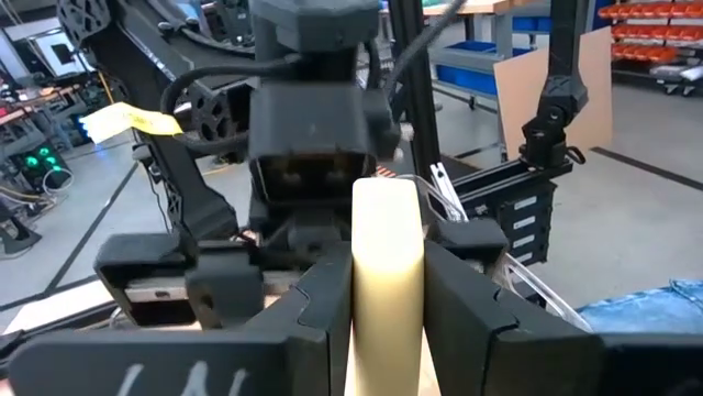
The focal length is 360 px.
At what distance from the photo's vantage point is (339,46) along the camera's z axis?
0.590 feet

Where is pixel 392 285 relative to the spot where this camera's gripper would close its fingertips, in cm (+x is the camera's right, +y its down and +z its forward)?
(-0.1, 0.2, -2.0)

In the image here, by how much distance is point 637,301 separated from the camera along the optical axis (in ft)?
1.858

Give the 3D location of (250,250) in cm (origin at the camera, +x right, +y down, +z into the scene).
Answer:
(-4.9, 2.3, 16.7)

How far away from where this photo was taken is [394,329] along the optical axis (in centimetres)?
9.2

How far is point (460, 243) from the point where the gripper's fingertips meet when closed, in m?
0.063

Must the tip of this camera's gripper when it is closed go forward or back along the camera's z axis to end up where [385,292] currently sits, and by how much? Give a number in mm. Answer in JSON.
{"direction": "back", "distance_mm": 20}

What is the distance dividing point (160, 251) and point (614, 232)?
1949mm

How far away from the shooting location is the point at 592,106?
2159mm

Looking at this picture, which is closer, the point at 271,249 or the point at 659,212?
the point at 271,249

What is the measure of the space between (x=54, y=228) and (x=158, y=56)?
12.188 ft

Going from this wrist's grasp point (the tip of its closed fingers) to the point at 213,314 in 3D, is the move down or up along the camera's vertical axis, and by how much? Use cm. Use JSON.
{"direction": "down", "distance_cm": 3.1}

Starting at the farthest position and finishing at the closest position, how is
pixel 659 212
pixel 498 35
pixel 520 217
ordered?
pixel 498 35 > pixel 659 212 > pixel 520 217

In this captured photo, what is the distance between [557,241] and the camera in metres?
1.650

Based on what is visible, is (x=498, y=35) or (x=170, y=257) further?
(x=498, y=35)

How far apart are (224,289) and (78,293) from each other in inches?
26.12

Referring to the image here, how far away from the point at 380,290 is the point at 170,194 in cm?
46.2

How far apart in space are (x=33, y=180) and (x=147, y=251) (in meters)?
4.995

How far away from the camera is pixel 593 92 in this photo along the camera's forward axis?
6.961ft

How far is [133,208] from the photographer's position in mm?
3078

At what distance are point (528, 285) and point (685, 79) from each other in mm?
3473

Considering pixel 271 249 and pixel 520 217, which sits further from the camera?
pixel 520 217

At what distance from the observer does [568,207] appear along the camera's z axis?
185.3cm

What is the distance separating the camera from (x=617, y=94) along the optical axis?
3.015 m

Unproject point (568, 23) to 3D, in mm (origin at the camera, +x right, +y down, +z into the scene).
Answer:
(340, -282, 559)

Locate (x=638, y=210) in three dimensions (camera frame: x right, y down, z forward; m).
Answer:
(1.383, 0.044, 1.713)

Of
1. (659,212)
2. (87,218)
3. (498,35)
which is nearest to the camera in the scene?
(659,212)
